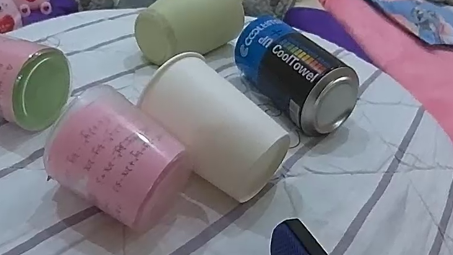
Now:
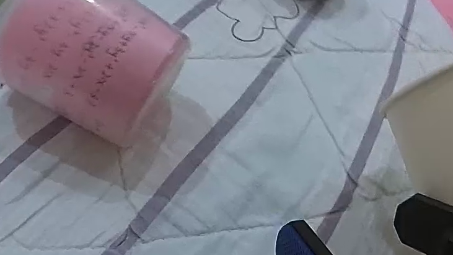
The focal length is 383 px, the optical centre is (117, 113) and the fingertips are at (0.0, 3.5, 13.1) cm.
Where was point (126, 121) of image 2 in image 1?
[138, 207]
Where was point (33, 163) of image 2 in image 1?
[63, 237]
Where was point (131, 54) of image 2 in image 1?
[147, 156]
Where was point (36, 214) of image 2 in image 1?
out of view
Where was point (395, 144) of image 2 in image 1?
[366, 250]
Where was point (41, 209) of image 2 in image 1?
out of view
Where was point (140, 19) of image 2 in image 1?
[158, 134]
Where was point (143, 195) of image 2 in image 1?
out of view
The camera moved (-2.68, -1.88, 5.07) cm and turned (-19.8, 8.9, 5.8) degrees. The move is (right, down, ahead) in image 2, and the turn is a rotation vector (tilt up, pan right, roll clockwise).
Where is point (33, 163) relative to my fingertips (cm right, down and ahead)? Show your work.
Same point in image 1: (63, 237)
Lens distortion: too large to triangulate
Depth by eye: about 16.5 cm
Right of the camera = (x - centre x) * depth / focal length = (33 - 117) * 16.5 / 383 = -3.6 cm
Down from the camera = (y - centre y) * depth / focal length = (163 - 113) * 16.5 / 383 = 2.2 cm
From the fingertips = (right, down, depth) - fingertips = (-3.6, 2.2, 16.5) - (0.0, 3.5, 13.1) = (-3.6, -1.3, 3.4) cm
Would closing now pinch that exact spot? no
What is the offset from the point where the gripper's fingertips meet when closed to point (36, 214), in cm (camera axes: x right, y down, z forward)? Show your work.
Same point in image 1: out of view, so can't triangulate
Depth by eye: about 15.1 cm
Right of the camera: about -3.3 cm
Down from the camera: about 4.1 cm
From the fingertips = (right, down, depth) - fingertips = (-3.3, 4.1, 15.1) - (0.0, 3.5, 13.1) = (-3.3, 0.6, 2.0) cm
Would closing now pinch that exact spot? no
